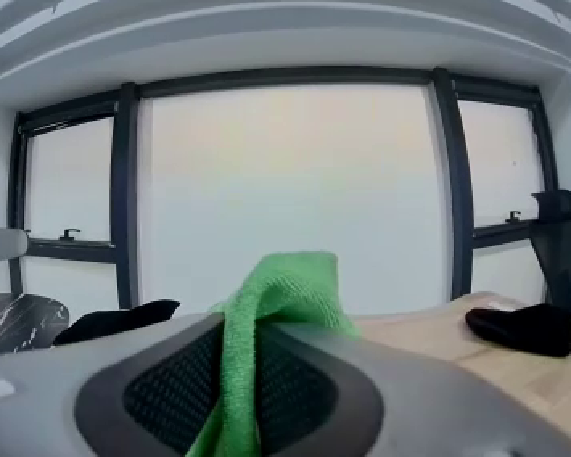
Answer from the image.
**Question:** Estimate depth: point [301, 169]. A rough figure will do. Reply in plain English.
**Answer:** From where the picture was taken, point [301, 169] is about 1.12 metres away.

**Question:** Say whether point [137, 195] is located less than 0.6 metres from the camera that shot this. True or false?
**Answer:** False.

